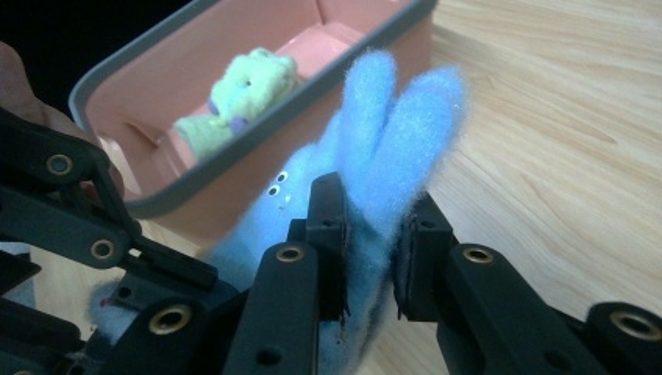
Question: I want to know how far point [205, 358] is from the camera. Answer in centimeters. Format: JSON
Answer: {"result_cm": 5.4}

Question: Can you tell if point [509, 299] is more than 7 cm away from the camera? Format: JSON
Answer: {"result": false}

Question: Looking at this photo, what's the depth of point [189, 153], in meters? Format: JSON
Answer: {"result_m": 0.331}

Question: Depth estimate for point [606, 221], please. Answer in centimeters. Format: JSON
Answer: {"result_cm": 19.9}

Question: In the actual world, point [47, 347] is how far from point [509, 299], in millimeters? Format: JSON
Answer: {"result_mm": 111}

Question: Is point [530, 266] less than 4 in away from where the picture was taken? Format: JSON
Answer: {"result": false}

